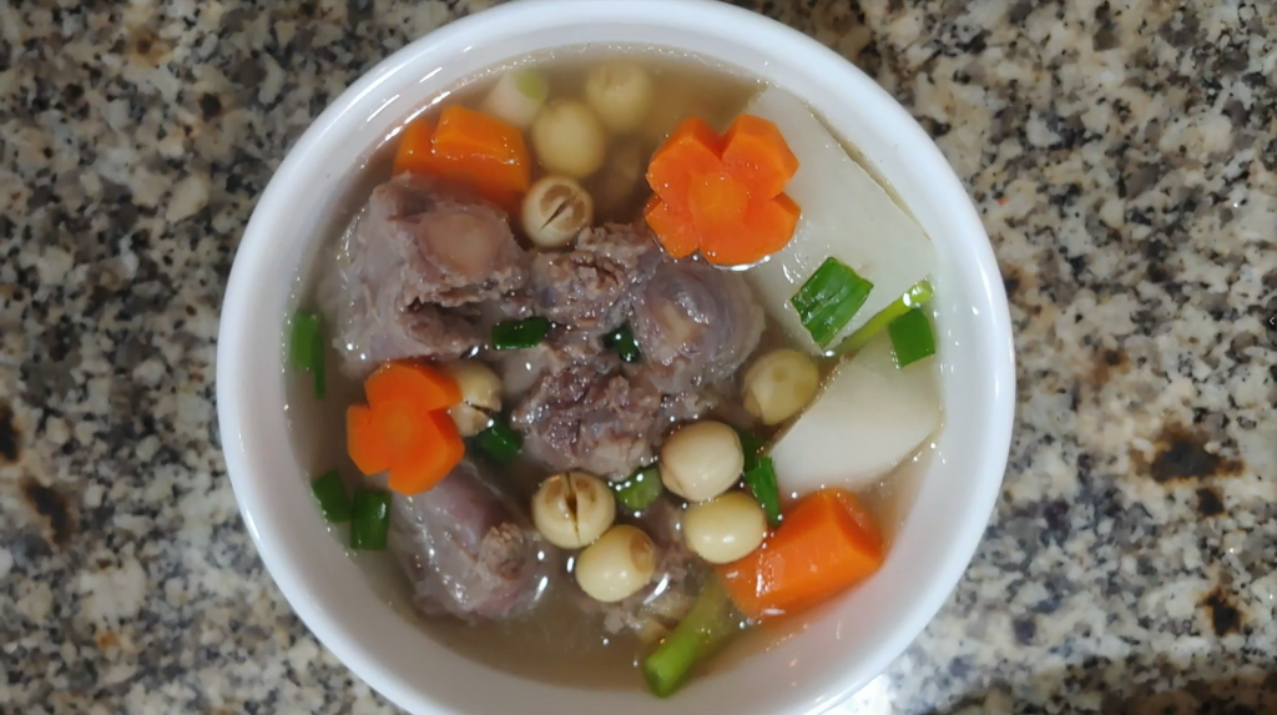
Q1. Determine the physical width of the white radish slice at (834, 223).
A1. The estimated width of the white radish slice at (834, 223) is 32 millimeters.

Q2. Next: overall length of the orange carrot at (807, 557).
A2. Along its longest axis, the orange carrot at (807, 557) measures 32 millimeters.

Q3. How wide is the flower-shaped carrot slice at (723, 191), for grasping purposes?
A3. The span of the flower-shaped carrot slice at (723, 191) from edge to edge is 30 millimeters.

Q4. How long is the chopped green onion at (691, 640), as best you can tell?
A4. In real life, the chopped green onion at (691, 640) is about 25 millimeters long.

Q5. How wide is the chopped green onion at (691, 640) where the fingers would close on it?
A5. The estimated width of the chopped green onion at (691, 640) is 9 millimeters.

